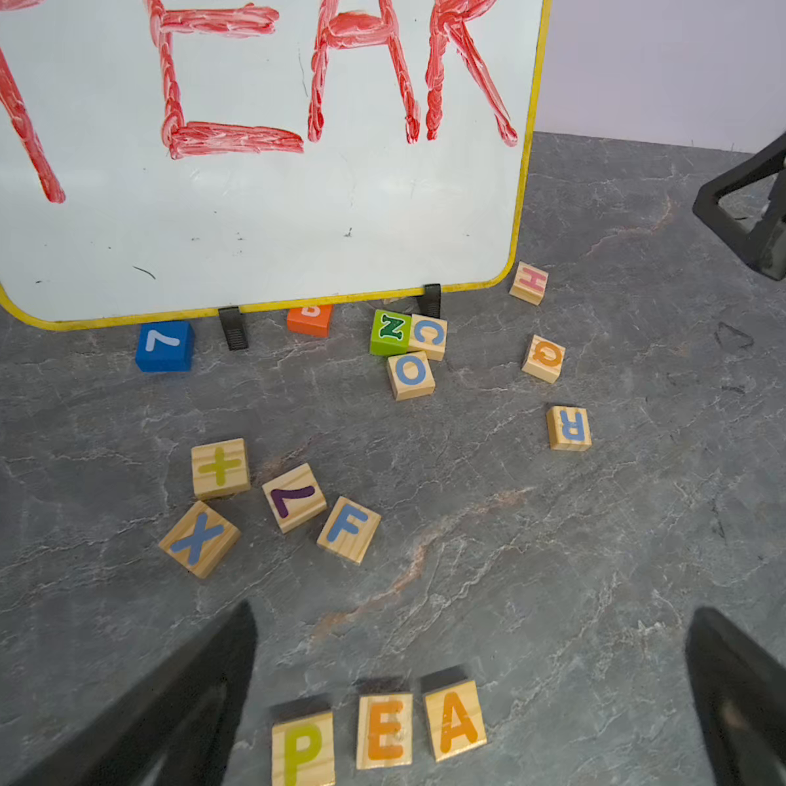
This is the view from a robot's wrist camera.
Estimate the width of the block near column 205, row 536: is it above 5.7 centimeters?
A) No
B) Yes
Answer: A
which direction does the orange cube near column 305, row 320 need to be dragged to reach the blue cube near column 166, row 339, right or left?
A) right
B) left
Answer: B
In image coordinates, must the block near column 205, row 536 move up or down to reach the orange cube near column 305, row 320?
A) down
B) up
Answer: B
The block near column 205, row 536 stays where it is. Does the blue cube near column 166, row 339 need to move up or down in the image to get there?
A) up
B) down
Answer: B
